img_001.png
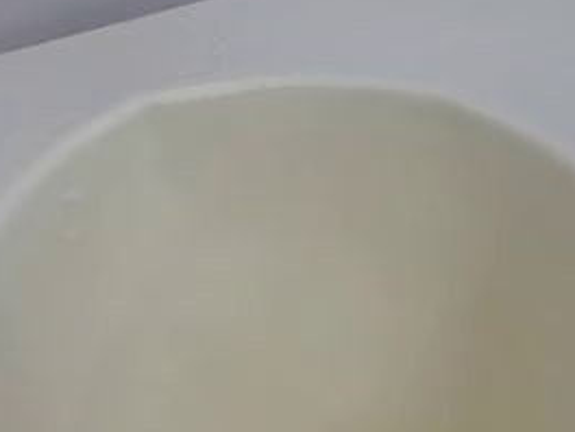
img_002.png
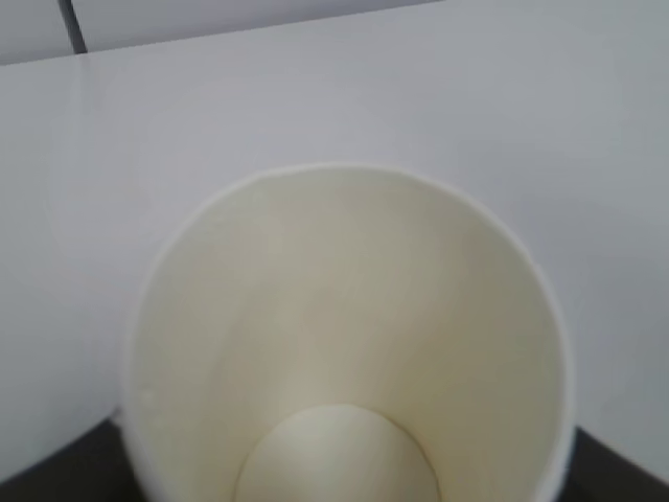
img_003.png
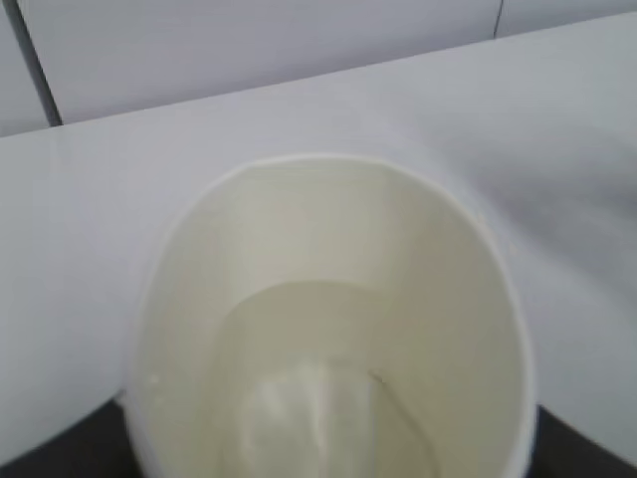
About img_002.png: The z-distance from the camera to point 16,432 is 0.15 m.
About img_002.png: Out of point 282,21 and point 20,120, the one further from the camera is point 282,21.
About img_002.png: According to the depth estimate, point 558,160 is 0.25 m from the camera.
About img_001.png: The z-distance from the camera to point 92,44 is 0.44 m.
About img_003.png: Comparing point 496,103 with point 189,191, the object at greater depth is point 496,103.
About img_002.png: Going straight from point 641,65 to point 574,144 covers 0.12 m.
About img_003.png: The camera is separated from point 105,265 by 0.24 m.
